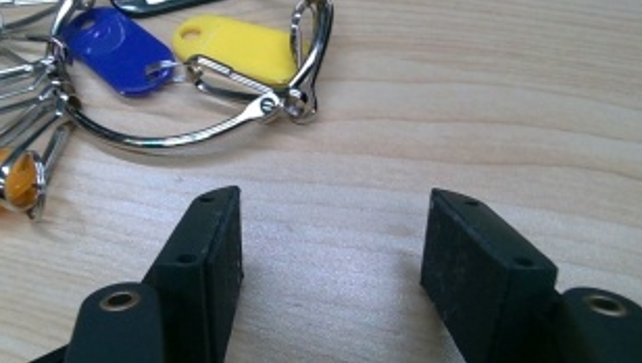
1. I'm trying to figure out if the spot at pixel (344,1) or the spot at pixel (240,313) is closer to the camera. Which?
The spot at pixel (240,313)
2. Given the spot at pixel (255,78) and the spot at pixel (186,201), return the one farther from the camera.
The spot at pixel (255,78)
3. distance from camera to the spot at pixel (86,117) in millimeters?
129 mm
